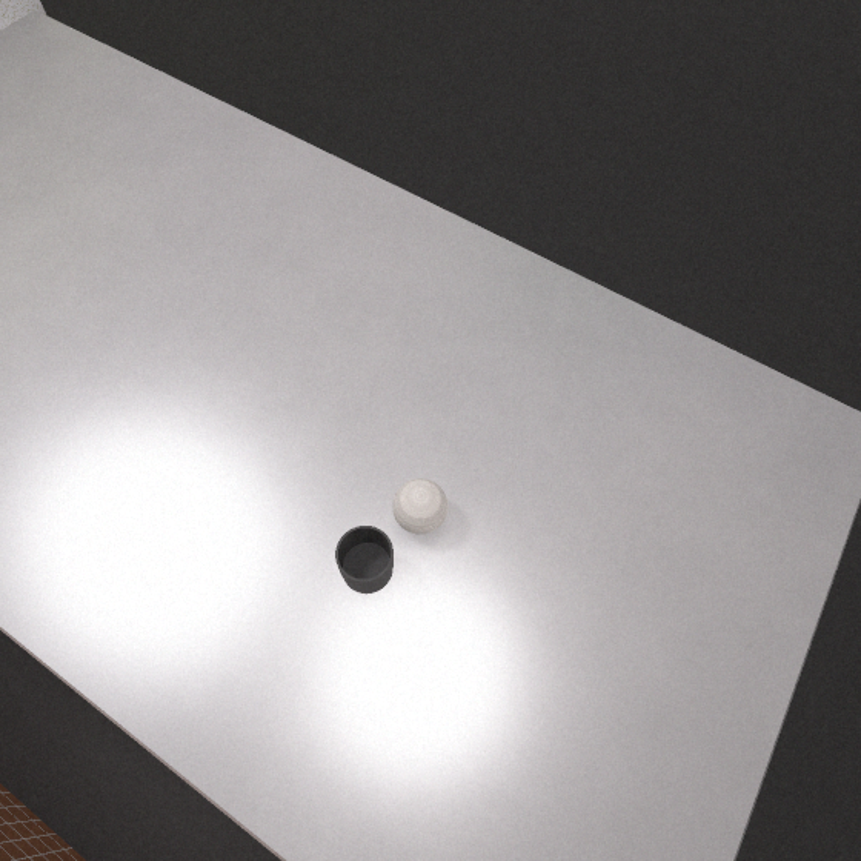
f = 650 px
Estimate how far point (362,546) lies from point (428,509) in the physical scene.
6.2 cm
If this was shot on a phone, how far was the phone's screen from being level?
28°
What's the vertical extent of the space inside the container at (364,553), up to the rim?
3.2 cm
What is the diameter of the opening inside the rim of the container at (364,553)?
3.8 cm
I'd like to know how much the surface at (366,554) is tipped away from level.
0°
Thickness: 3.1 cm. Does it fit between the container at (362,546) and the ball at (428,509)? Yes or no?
no
